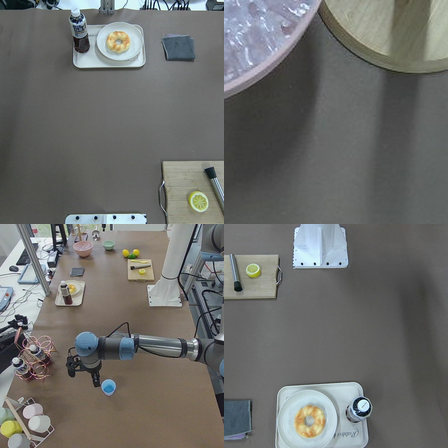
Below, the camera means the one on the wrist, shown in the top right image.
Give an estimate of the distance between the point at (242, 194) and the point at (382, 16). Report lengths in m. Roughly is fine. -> Roughly 0.16 meters
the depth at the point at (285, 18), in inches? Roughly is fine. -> Roughly 12 inches
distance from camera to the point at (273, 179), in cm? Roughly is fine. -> Roughly 36 centimeters
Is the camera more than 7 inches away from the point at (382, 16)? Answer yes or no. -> Yes
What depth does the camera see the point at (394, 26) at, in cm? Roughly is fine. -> Roughly 37 centimeters
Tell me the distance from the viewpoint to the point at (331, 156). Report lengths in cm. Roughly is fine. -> Roughly 36 centimeters
